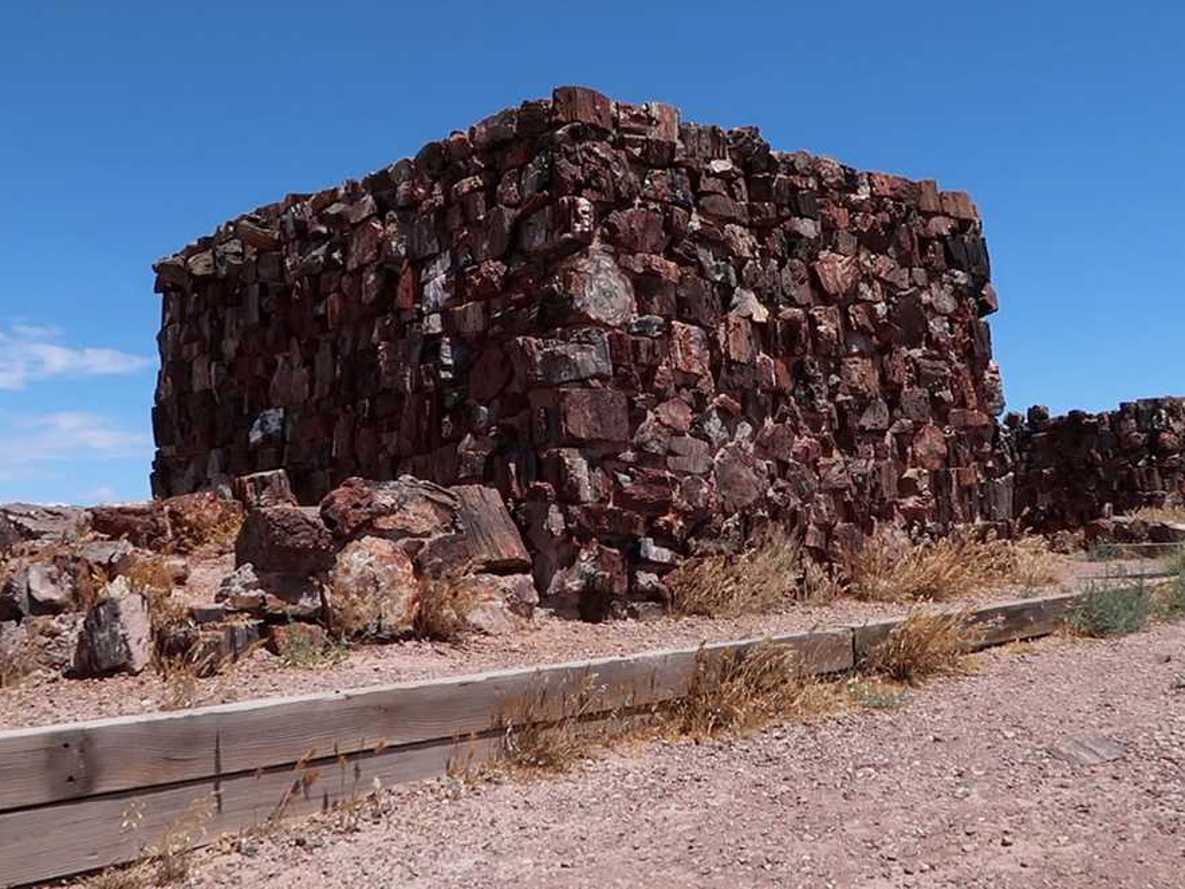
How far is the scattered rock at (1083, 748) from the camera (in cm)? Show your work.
Opposite edges: (1051, 754), (1126, 746)
Actual span ~ 31.1 cm
Apparent span = sqrt((1126 - 1051)**2 + (754 - 746)**2) = 75 px
Focal length ~ 1200 px
Distance from the camera = focal length * actual span / apparent span = 1200 * 31.1 / 75 = 497.6 cm
